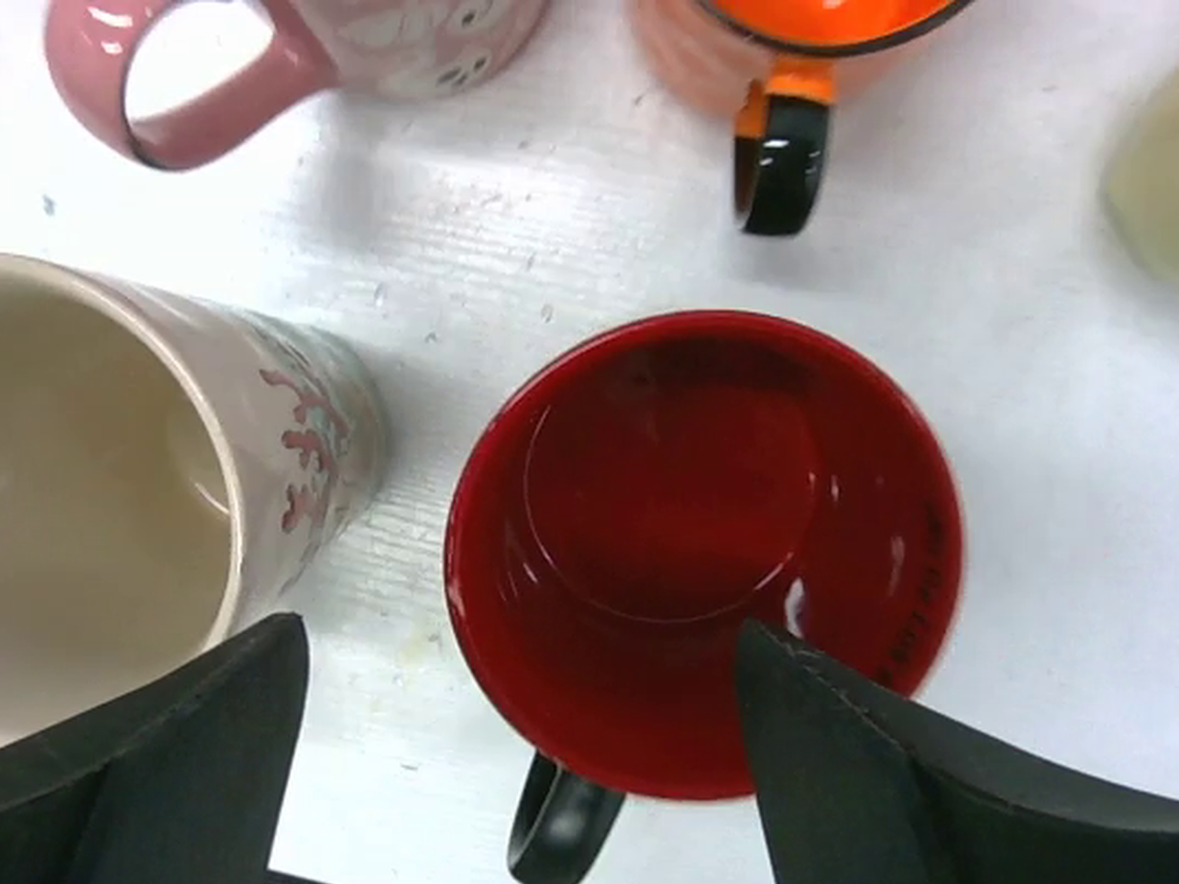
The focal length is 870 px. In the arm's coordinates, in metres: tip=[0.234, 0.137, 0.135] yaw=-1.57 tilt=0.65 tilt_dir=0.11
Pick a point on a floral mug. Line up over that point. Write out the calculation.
Floral mug: at (397, 49)
Spot straight below the gripper: (560, 494)
Error right in the picture ≈ -0.038 m
Error up in the picture ≈ 0.117 m
Picture right, in the arm's axes = (cos(yaw), sin(yaw)) = (cos(-1.57), sin(-1.57)) = (0.001, -1.000)
Picture up, in the arm's axes = (-sin(yaw), cos(yaw)) = (1.000, 0.001)
Move = error right × picture right + error up × picture up = -0.038 × (0.001, -1.000) + 0.117 × (1.000, 0.001) = (0.117, 0.038) m
Target = tip + move = (0.234, 0.137) + (0.117, 0.038) = (0.351, 0.175) m
Distance to move = √(0.117² + 0.038²) = 0.123 m
Lined up to begin with (within 0.02 m)? 0.123 ≥ 0.02, so no
